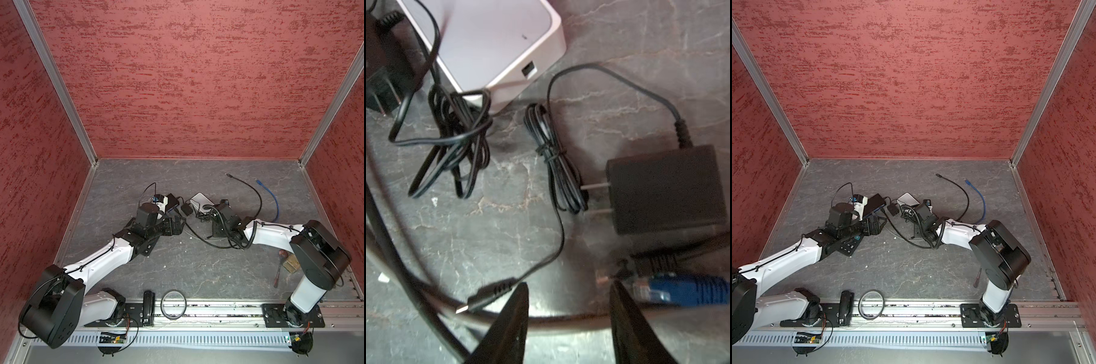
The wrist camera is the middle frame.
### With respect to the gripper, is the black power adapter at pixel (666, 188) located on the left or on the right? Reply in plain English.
From the hand's current position, the black power adapter at pixel (666, 188) is to the right.

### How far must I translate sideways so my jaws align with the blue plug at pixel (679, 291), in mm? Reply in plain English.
Centering the tool tip on the blue plug at pixel (679, 291) calls for a sideways translation of 58 millimeters right.

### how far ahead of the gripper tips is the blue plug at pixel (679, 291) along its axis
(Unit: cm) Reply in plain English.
The approach depth from the fingertips to the blue plug at pixel (679, 291) is about 0.6 centimeters.

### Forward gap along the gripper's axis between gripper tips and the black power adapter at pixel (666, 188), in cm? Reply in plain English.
The remaining forward travel before the fingers are even with the black power adapter at pixel (666, 188) is 2.1 centimeters.

